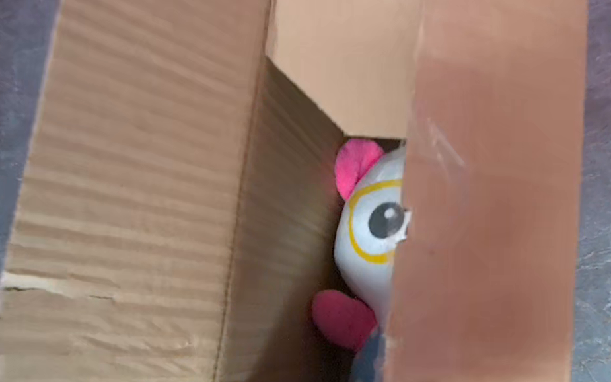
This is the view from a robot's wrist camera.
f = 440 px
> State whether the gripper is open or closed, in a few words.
Can't tell; no gripper is visible.
> Let me know the depth of the box located at (121, 211). Use centimeters. Just the number.
17.2
> I want to know how far the surface at (249, 186) is from the camera. Use centimeters. Just the number.
19.7
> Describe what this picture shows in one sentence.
An open cardboard box sits on a dark grey surface, with a white and pink plush toy with a yellow ring around its eye partly hidden inside.
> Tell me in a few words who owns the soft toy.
The photo can't tell that.
> distance camera the surface at (368, 193)
Use centimeters. Just the number.
25.7
